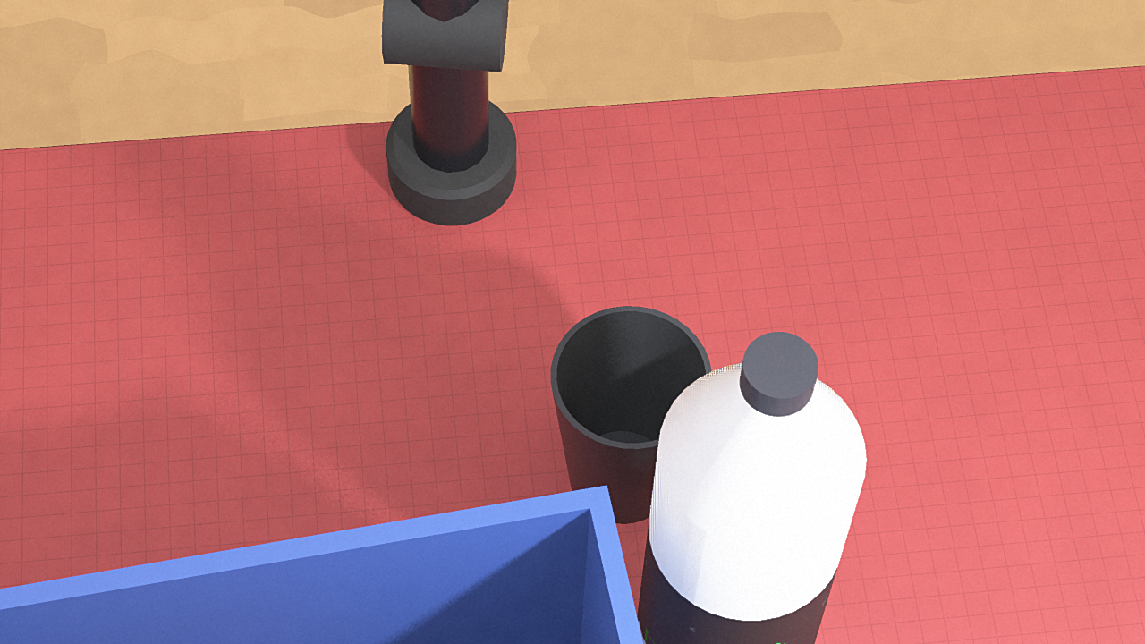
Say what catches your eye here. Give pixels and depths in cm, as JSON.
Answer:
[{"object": "cup", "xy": [621, 399], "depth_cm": 124.2}]

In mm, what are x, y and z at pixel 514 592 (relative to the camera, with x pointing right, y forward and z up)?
(-26, 1069, -121)

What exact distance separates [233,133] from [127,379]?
0.544ft

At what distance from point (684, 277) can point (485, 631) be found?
0.293m

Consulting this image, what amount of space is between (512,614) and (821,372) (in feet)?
0.917

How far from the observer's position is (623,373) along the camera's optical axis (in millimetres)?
1223

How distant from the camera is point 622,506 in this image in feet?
4.001

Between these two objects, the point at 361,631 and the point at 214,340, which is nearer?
the point at 361,631

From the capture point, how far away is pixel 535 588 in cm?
107.1

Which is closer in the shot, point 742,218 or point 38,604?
point 38,604

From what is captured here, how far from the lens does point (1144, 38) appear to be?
2.378 m

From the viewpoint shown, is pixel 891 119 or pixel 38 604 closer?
pixel 38 604

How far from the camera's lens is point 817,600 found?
106.7 centimetres

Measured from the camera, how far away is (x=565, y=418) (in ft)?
3.770

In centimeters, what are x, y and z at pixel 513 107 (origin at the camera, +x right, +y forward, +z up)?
(-5.7, 232.0, 20.8)

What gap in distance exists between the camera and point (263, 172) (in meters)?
1.347

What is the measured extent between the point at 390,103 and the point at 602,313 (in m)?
1.176

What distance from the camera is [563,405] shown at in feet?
3.779
